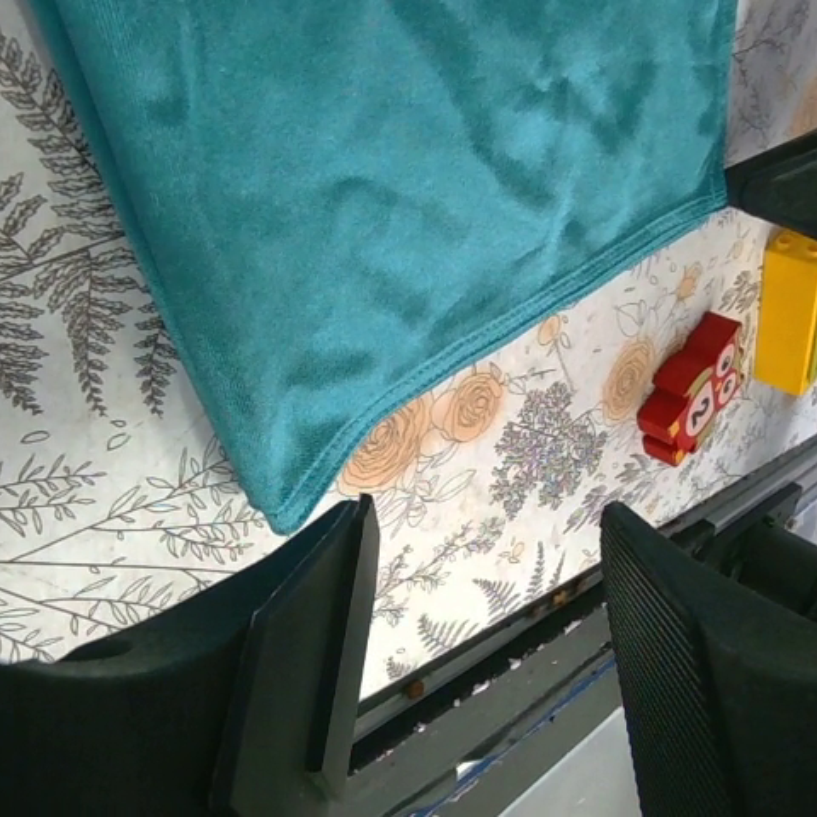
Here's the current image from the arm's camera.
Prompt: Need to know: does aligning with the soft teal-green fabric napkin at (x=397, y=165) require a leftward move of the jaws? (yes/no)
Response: yes

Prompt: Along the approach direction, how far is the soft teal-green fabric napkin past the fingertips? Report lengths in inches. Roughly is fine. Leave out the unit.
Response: 3

